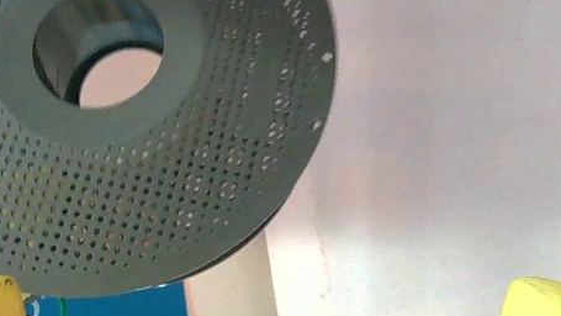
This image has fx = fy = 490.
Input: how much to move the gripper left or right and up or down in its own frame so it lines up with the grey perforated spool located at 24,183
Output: The sideways and vertical offset from the gripper's axis to the grey perforated spool located at 24,183 is 8.9 centimetres left and 2.8 centimetres down.
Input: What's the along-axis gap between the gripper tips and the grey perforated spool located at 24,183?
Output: The remaining forward travel before the fingers are even with the grey perforated spool located at 24,183 is 8.3 centimetres.
